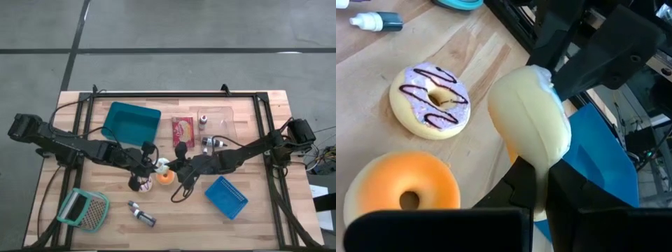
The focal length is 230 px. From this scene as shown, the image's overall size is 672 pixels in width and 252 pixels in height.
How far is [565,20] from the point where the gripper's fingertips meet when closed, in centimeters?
7.7

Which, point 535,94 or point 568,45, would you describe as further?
point 568,45

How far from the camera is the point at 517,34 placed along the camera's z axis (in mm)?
459

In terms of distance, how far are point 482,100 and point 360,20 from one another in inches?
6.17

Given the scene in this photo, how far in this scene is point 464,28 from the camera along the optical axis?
356 millimetres

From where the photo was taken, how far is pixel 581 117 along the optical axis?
0.43m

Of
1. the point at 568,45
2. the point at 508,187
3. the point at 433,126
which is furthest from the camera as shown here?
the point at 433,126

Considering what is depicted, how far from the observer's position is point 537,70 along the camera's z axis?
0.324ft

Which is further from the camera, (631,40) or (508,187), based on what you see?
(631,40)

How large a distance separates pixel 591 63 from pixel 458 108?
0.515ft

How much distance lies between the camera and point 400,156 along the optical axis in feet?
0.60

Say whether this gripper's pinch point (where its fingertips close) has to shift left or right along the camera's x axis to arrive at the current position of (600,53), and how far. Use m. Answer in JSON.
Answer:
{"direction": "right", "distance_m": 0.032}

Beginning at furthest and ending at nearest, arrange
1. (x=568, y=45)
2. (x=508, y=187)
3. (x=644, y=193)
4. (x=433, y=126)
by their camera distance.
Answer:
(x=644, y=193) → (x=433, y=126) → (x=568, y=45) → (x=508, y=187)

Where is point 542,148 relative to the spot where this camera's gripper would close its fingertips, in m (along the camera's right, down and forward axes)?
(-0.004, -0.009, -0.023)

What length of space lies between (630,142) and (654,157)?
364mm

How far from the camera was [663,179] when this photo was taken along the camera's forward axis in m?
2.98

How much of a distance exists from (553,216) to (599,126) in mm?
391

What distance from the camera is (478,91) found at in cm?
32.0

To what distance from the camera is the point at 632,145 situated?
3137 millimetres

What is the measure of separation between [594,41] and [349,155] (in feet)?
0.63

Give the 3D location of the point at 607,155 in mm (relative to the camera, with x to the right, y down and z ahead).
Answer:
(216, 62, 456)

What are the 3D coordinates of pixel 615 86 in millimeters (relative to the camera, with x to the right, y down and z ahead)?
(74, -26, 146)

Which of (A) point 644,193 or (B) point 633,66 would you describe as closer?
(B) point 633,66

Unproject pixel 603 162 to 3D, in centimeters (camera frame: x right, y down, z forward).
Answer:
(21.1, 7.8, 46.7)

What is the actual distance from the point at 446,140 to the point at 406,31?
0.454 ft

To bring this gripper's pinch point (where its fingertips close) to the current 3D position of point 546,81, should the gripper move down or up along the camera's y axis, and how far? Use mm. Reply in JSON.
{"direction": "up", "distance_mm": 37}

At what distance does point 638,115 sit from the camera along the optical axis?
180.31 inches
